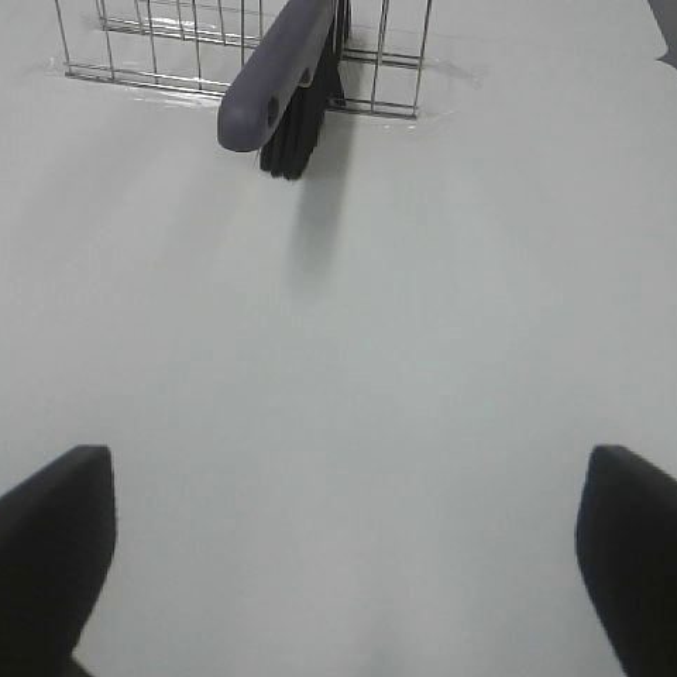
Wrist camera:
To face the brush seen at (285, 85) head-on, the hand should translate 2.9 cm to the left and 5.1 cm up.
Along the gripper's pointing direction, the brush seen at (285, 85) lies ahead of the fingertips by 31.2 cm.
